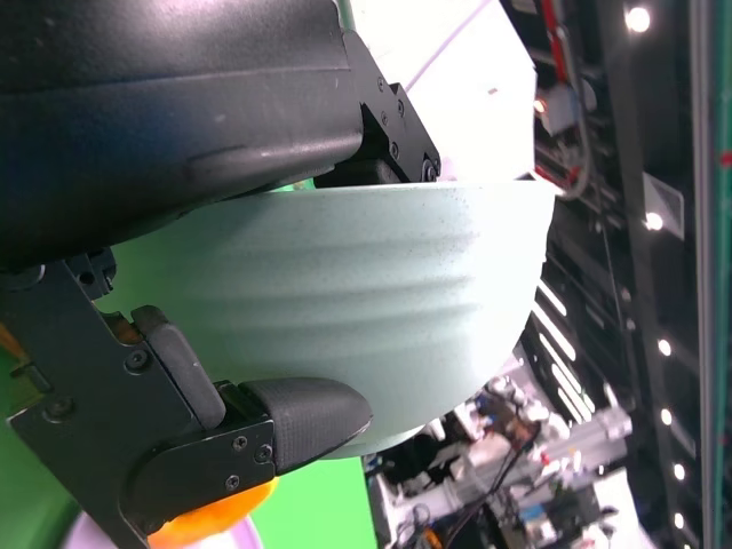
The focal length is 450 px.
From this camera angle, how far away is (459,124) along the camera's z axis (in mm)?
2009

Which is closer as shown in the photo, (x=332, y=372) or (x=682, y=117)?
(x=332, y=372)

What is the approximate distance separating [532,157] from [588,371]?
3713mm

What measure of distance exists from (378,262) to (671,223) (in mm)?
4143

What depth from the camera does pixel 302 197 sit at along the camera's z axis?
85 millimetres

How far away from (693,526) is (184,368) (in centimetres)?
664.1

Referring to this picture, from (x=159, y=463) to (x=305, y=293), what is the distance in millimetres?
39

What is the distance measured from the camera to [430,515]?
255.8cm

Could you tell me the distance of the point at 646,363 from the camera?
4784 mm

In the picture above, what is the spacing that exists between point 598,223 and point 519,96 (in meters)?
2.986

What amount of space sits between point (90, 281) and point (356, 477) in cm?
72.6

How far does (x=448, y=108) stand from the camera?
6.328 ft

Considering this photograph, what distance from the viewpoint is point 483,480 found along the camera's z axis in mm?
2588

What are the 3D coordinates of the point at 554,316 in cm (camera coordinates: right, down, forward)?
(217.0, 48.7, 538.6)

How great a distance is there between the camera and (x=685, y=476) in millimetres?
4929

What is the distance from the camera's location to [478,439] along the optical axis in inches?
109.19

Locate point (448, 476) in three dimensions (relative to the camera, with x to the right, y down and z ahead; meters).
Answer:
(0.460, 1.229, 2.736)

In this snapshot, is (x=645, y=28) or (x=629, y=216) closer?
(x=645, y=28)

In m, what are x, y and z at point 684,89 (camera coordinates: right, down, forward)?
(2.016, -1.207, 2.870)

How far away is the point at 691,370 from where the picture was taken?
4144mm

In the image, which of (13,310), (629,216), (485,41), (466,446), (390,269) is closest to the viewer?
(13,310)

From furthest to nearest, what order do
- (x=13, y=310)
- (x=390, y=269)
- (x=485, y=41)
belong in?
(x=485, y=41), (x=390, y=269), (x=13, y=310)

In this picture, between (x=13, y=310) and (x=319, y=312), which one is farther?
(x=319, y=312)
